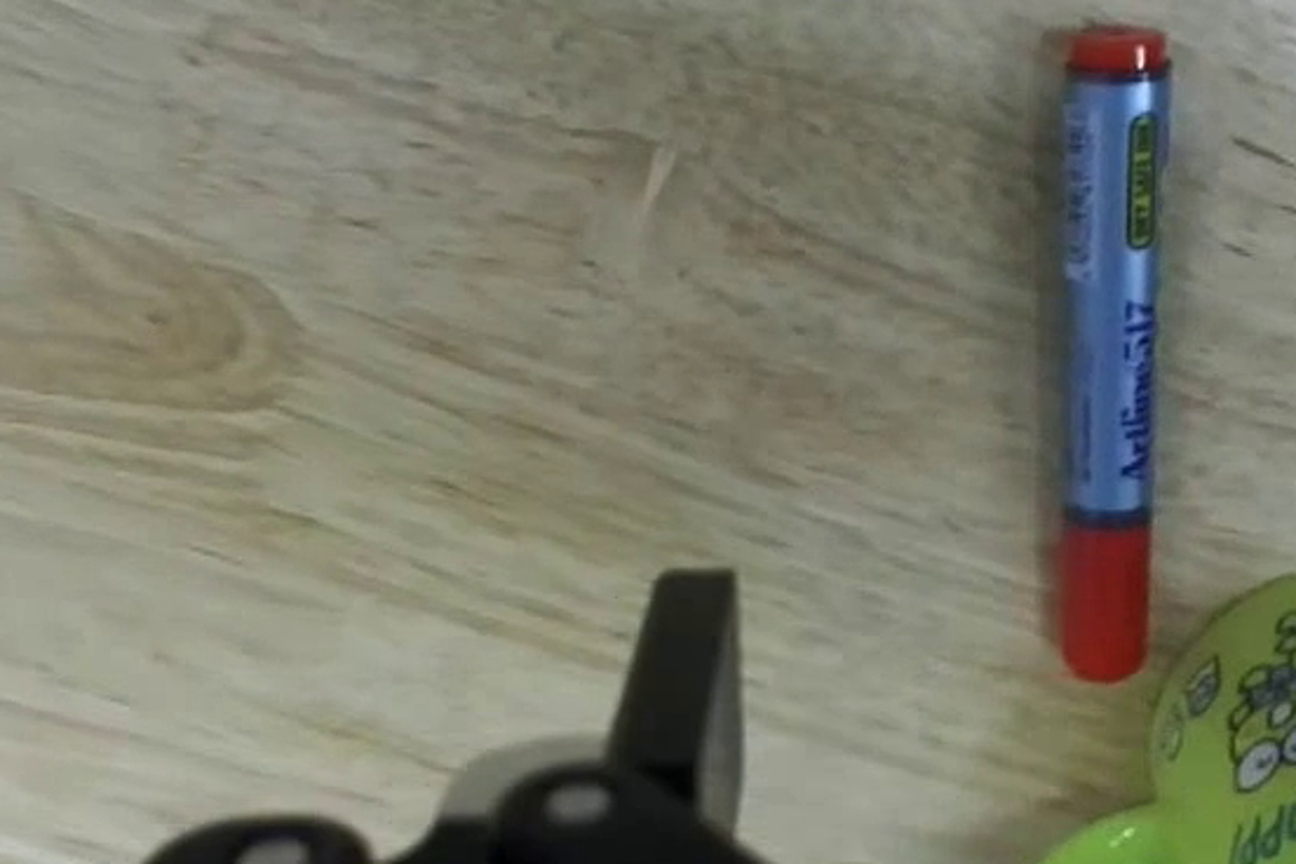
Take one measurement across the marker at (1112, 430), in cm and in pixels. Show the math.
Real size ≈ 13.0 cm
Edge pixels: (1110, 679), (1117, 27)
Apparent size = √((1117 − 1110)² + (679 − 27)²) = 652 px
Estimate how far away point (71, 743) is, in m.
0.363
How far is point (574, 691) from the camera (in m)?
0.362
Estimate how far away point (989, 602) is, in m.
0.357
